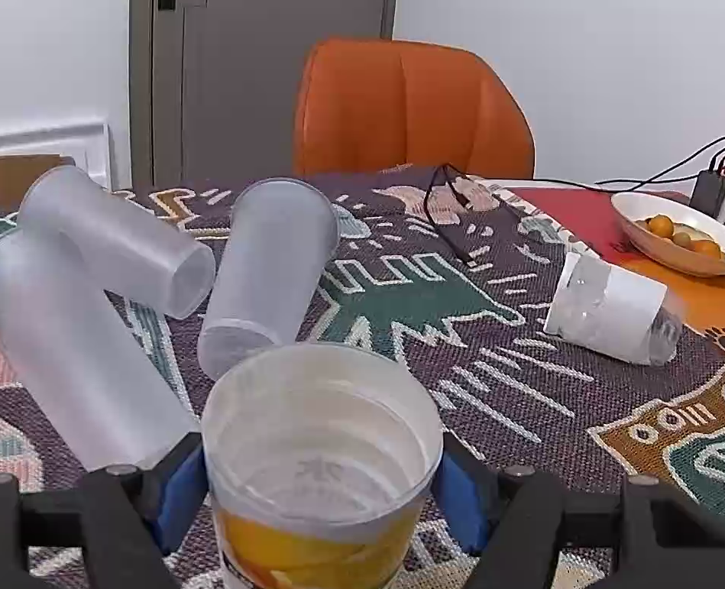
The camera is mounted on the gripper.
How far from the camera would you say the orange-fruit label seen at (316, 560) is?

The camera sees the orange-fruit label seen at (316, 560) at a depth of 11.4 centimeters.

Which sits closer to the camera, the surface at (154, 163) or the white label seen at (634, 312), in this frame?

Weighing the surface at (154, 163) against the white label seen at (634, 312) for camera distance, the nearer is the white label seen at (634, 312).

The orange-fruit label seen at (316, 560) from the white label seen at (634, 312), distance?

The segment joining the orange-fruit label seen at (316, 560) and the white label seen at (634, 312) has a length of 33.8 centimeters.

The orange chair seen at (405, 113) — depth?

The z-distance from the camera to the orange chair seen at (405, 113) is 97.2 centimeters.

depth from camera for the surface at (14, 171)

Seen from the camera, the surface at (14, 171) lies at a depth of 143.1 centimeters.

Estimate the camera's range to the surface at (93, 102).

Looking through the camera, the surface at (93, 102) is about 152.8 centimeters away.

is the surface at (676, 366) nearer to camera compared to the surface at (493, 501)
Write 1 for yes and 0 for no.

0

Check if the surface at (614, 39) is closer to camera than the surface at (203, 261). Write 1 for yes and 0 for no.

0

